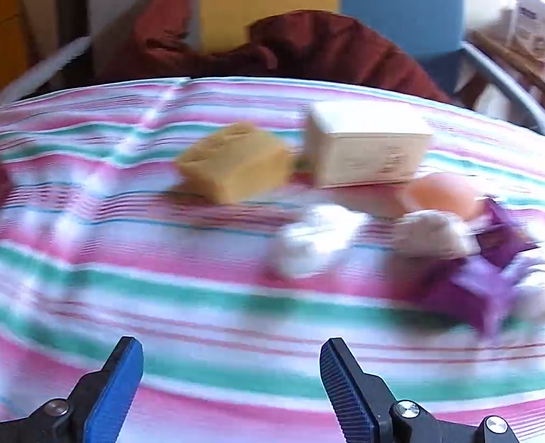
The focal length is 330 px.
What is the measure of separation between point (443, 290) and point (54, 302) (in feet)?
0.788

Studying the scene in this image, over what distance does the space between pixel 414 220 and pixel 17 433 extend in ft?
0.689

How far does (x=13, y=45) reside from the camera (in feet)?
2.975

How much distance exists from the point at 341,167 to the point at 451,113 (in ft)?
0.837

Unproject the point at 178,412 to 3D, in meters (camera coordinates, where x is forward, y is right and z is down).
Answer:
(0.132, -0.043, 0.090)

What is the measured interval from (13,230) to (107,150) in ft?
0.394

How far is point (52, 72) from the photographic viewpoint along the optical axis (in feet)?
2.249

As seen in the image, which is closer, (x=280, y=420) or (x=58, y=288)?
(x=280, y=420)

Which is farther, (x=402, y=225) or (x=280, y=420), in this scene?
(x=402, y=225)

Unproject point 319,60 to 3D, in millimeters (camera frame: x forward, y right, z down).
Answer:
(523, 89, -280)

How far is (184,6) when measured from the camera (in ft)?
2.382

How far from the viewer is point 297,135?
0.303 m

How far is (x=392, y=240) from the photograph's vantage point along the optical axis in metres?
0.220

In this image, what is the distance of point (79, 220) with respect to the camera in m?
0.222

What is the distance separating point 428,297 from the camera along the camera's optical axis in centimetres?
17.9

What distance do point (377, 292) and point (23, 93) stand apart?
86.2cm

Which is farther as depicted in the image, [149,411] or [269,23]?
[269,23]

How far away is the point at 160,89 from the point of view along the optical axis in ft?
1.277

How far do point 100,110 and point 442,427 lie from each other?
1.422ft

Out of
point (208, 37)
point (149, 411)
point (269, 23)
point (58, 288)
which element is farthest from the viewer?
point (208, 37)

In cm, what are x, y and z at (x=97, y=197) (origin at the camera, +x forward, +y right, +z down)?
(24.2, -14.2, -2.2)

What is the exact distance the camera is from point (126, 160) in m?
0.279

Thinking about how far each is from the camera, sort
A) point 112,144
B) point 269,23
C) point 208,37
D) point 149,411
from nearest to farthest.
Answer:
point 149,411, point 112,144, point 269,23, point 208,37
